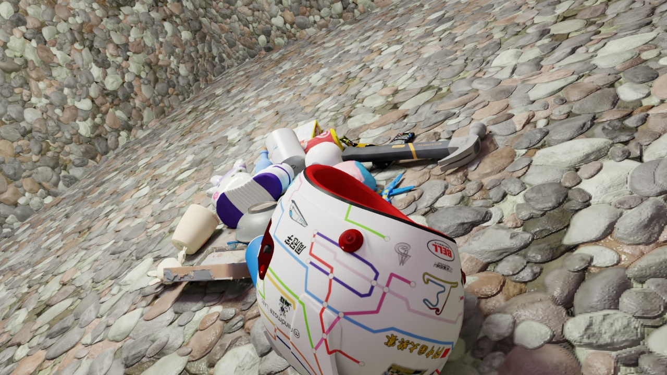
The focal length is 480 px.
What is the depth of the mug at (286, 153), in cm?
121.4
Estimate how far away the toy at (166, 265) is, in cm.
109.3
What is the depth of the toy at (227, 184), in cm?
130.3
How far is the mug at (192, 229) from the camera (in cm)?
118.8
